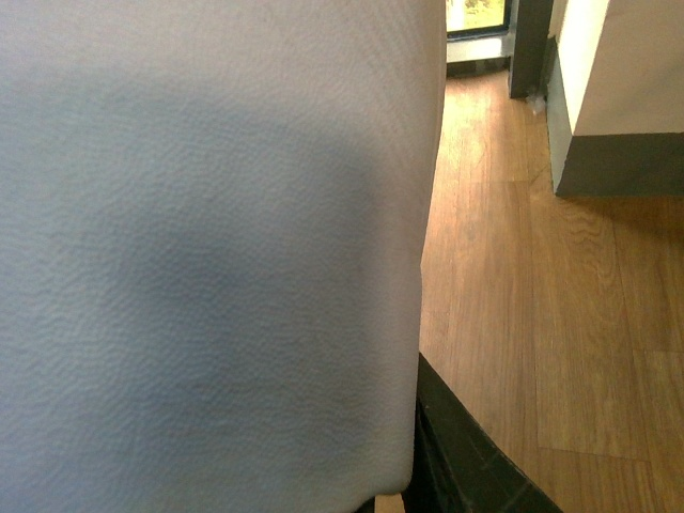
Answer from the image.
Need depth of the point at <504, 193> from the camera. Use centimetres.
~68.0 centimetres
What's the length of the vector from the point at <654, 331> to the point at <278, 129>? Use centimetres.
~61.8 centimetres
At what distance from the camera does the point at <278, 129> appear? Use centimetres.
~6.2 centimetres
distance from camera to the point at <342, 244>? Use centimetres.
~6.6 centimetres
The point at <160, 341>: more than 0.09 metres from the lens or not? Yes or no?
No
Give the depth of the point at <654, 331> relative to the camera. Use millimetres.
~524 millimetres
